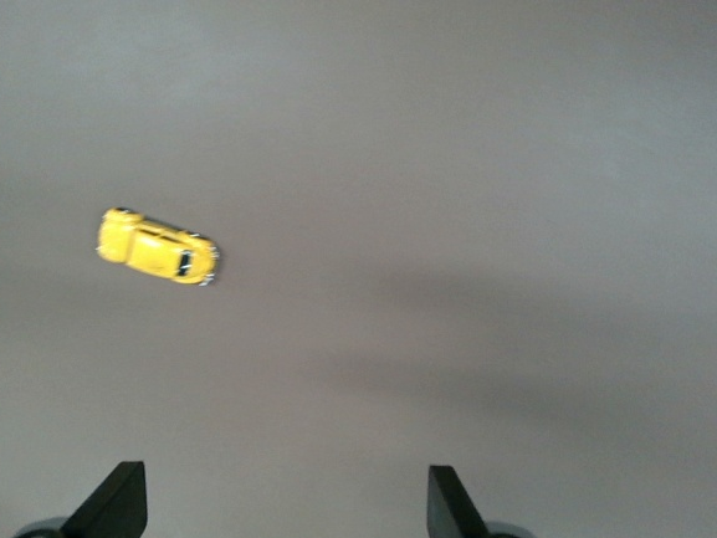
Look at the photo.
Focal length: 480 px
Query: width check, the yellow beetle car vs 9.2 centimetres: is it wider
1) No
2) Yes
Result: 1
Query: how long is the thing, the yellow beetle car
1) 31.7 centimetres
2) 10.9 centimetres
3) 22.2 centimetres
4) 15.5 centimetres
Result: 2
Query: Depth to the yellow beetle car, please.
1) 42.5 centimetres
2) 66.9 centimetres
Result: 1
